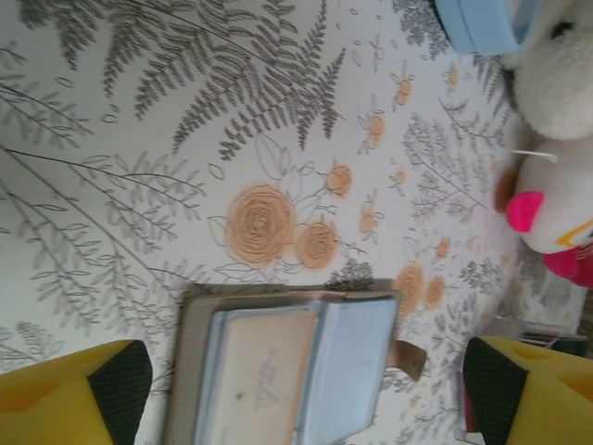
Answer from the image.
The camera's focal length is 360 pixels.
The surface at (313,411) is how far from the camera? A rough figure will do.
21 cm.
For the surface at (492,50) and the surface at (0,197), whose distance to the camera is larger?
The surface at (492,50).
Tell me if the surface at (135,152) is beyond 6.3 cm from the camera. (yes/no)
Yes.
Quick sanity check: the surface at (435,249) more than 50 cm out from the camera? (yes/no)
No.
